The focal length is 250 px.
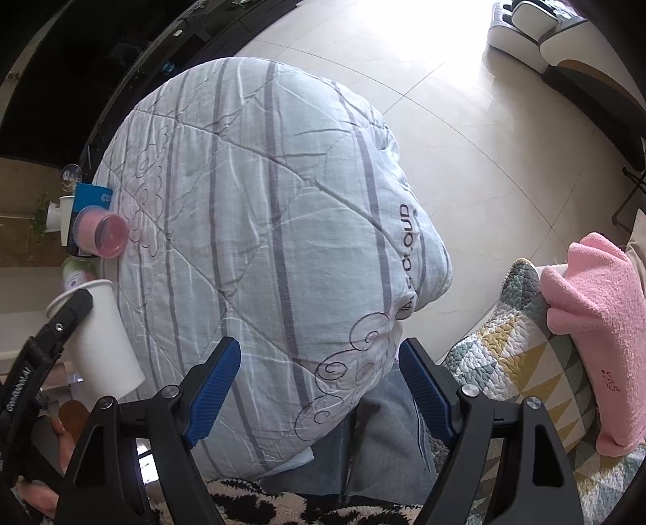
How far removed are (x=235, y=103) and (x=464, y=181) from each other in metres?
0.835

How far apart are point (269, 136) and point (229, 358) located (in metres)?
0.159

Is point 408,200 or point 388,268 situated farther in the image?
point 408,200

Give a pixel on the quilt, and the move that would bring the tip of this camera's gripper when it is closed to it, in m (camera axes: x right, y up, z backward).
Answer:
[263,202], offset (-0.041, 0.090, -0.041)

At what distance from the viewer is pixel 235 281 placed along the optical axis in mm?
181

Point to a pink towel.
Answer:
(598, 323)

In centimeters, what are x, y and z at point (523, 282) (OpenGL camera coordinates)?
(48.0, -1.3, -43.8)

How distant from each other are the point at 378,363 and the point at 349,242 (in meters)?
0.096

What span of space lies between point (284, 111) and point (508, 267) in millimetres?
881

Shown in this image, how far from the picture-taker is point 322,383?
16.6 centimetres

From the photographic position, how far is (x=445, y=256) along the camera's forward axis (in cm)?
23.7

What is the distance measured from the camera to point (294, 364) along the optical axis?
16.8 centimetres

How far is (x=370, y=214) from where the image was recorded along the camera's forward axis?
6.18 inches

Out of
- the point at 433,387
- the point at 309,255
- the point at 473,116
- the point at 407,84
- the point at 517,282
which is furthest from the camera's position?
the point at 407,84

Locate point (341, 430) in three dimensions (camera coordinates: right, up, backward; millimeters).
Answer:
(49, -325, -453)

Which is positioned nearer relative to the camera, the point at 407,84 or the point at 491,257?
the point at 491,257

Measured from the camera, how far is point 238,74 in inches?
7.24

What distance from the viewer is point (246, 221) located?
0.575ft

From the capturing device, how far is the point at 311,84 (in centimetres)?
17.0
